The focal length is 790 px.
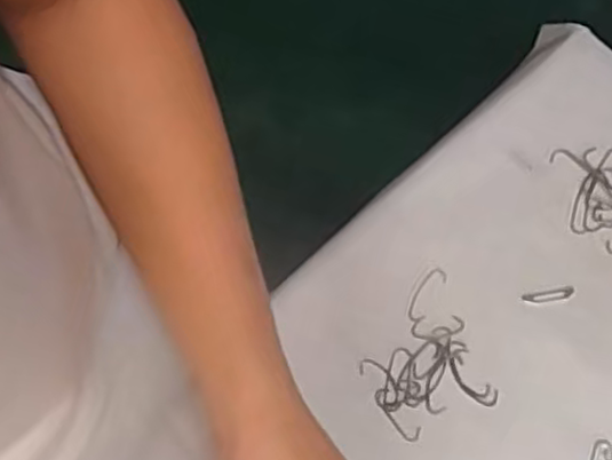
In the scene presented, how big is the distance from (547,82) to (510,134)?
45 millimetres

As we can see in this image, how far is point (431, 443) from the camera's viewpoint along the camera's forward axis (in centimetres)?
46.4

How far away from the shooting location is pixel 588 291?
485 mm

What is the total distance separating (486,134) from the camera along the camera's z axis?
0.517m

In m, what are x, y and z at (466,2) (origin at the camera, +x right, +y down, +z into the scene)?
(0.374, -0.527, 1.803)

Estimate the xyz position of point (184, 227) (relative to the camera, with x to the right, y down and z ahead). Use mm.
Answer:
(-49, -1, 341)

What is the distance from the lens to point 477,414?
1.527 feet

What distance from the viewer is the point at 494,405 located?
0.465 metres

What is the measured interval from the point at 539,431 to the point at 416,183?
17.4 centimetres

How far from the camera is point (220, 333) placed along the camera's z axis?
34.1 centimetres

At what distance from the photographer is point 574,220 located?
0.503 meters

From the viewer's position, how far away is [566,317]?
478 mm

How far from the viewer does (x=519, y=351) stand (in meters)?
0.473

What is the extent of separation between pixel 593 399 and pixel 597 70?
227mm

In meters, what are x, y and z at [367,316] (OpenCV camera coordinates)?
(0.040, 0.053, 0.491)
